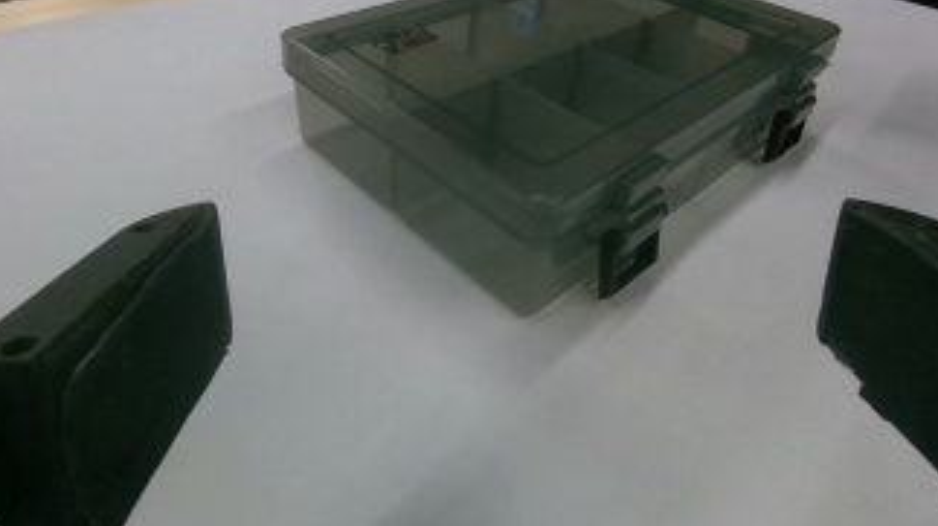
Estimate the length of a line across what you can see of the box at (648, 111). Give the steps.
Real span ≈ 19.3 cm
Endpoints: (359, 184), (824, 68)
Span in pixels = √((824 - 359)² + (184 - 68)²) = 479 px
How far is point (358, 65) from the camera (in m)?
0.21
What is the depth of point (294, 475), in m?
0.15
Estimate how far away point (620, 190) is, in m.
0.18
